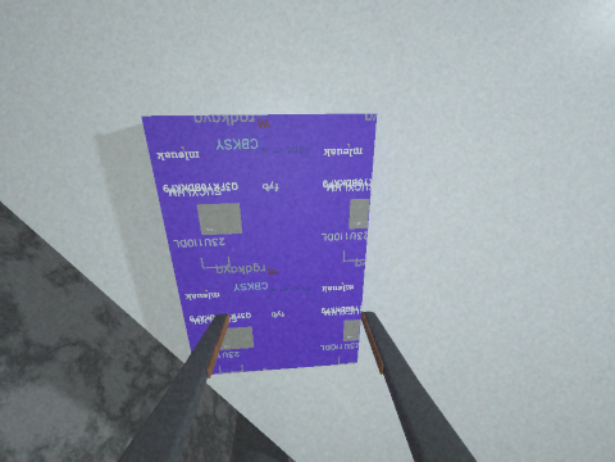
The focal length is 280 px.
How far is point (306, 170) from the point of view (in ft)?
0.722

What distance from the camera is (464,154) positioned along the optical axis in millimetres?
251

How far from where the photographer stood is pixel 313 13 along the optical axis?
0.661 feet

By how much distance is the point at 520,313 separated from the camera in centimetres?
32.7

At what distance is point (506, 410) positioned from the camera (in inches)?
15.39

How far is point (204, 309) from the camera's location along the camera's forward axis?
259 mm

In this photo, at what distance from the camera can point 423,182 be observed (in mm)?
257

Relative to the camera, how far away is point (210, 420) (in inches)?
30.11

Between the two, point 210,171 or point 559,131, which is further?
point 559,131

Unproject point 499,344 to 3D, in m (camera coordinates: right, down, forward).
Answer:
(0.228, 0.136, 0.342)

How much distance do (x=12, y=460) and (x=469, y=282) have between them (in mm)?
667

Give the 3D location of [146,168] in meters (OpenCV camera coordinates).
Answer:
(-0.132, -0.050, 0.229)

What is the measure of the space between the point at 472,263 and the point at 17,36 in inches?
16.34

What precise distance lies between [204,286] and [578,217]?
368mm

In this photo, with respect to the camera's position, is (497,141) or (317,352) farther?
(317,352)

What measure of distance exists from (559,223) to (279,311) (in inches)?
11.43
